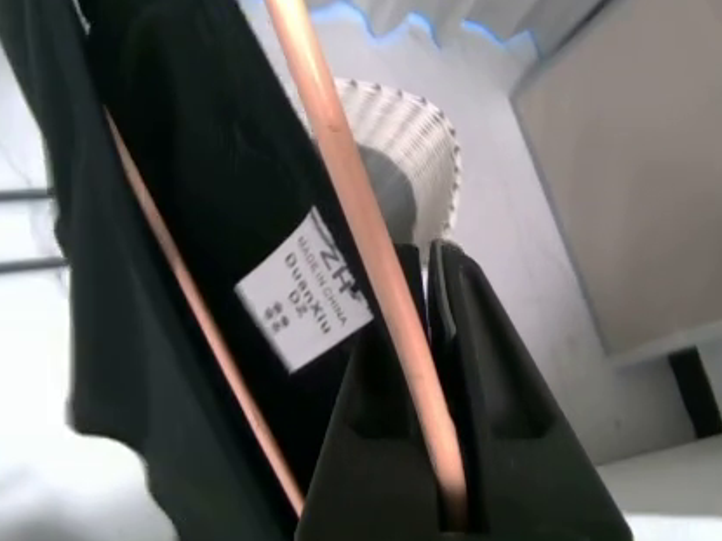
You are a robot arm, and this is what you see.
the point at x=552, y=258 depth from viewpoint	4.8 ft
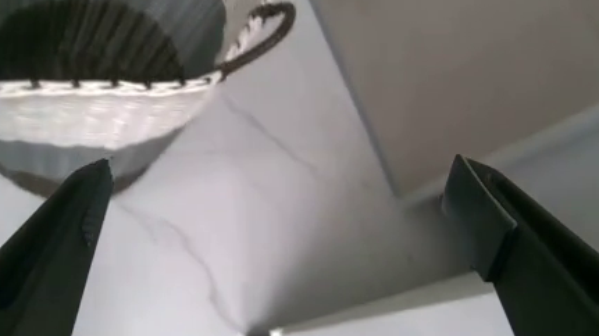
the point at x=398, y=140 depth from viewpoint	4.1 ft
